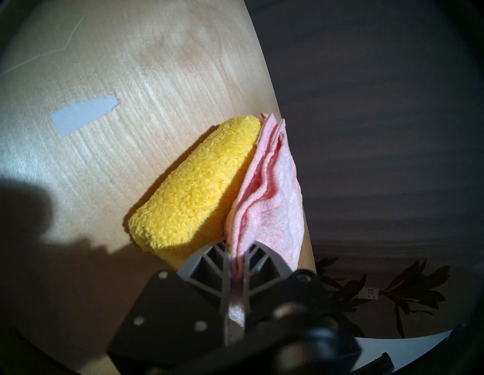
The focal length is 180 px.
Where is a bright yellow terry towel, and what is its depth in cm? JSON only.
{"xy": [184, 216], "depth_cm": 11.3}
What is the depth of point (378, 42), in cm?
57.1
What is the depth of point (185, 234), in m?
0.11
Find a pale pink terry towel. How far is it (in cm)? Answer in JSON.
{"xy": [266, 212], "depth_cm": 13.3}
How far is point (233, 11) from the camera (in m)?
0.25
